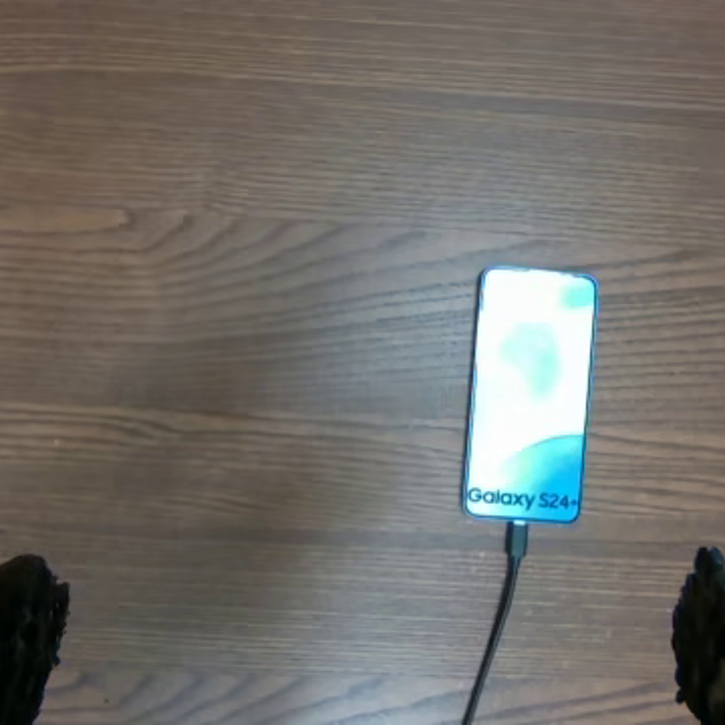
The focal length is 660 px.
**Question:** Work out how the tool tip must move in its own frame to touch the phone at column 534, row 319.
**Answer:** right 9.8 cm, down 8.4 cm, forward 31.3 cm

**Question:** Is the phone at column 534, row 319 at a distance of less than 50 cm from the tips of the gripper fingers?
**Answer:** yes

